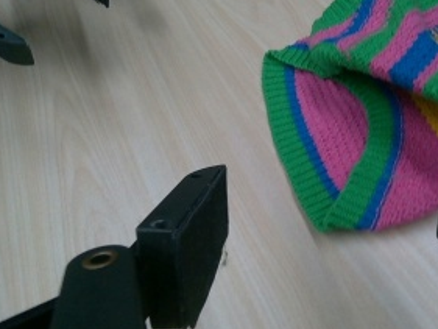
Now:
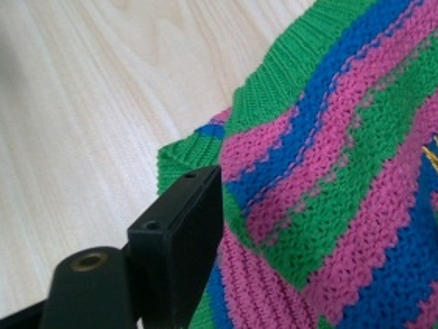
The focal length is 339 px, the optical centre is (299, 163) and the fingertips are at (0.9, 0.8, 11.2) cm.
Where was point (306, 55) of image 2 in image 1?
out of view
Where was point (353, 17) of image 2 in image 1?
out of view
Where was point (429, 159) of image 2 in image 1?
[426, 36]
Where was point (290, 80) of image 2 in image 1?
[353, 1]
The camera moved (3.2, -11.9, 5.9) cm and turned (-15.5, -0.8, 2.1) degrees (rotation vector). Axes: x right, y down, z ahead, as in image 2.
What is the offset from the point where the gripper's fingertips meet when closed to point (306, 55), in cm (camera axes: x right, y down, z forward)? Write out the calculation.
In image 1: out of view, so can't triangulate
Depth ≈ 10.7 cm
Right of the camera = (x - centre x) · depth / focal length = (306 - 299) · 10.7 / 339 = 0.2 cm
Down from the camera = (y - centre y) · depth / focal length = (55 - 163) · 10.7 / 339 = -3.4 cm
Offset = (right, down, depth) - fingertips = (0.2, -3.4, 10.7) - (0.9, 0.8, 11.2) = (-0.7, -4.2, -0.5) cm
Is that point where the fingertips would close? no
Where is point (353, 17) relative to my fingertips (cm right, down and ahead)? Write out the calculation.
In image 1: out of view, so can't triangulate
Depth ≈ 10.7 cm
Right of the camera = (x - centre x) · depth / focal length = (353 - 299) · 10.7 / 339 = 1.7 cm
Down from the camera = (y - centre y) · depth / focal length = (17 - 163) · 10.7 / 339 = -4.6 cm
Offset = (right, down, depth) - fingertips = (1.7, -4.6, 10.7) - (0.9, 0.8, 11.2) = (0.8, -5.4, -0.5) cm
Is that point where the fingertips would close? no
